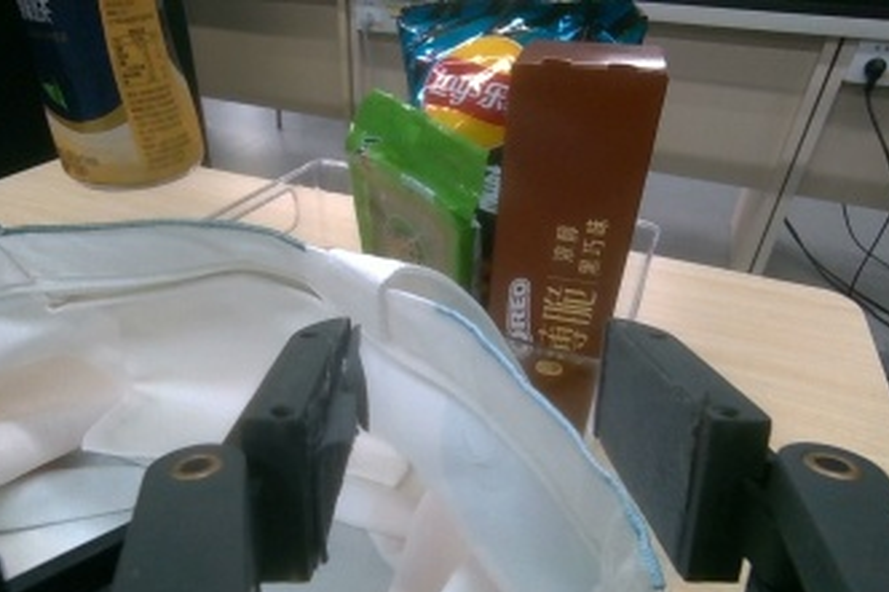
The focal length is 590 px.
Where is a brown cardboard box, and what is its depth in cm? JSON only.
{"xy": [587, 87], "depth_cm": 19.8}
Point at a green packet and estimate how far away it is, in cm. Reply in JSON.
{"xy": [416, 167], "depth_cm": 26.1}
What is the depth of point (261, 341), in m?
0.250
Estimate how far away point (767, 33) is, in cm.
125.3
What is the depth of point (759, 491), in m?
0.070
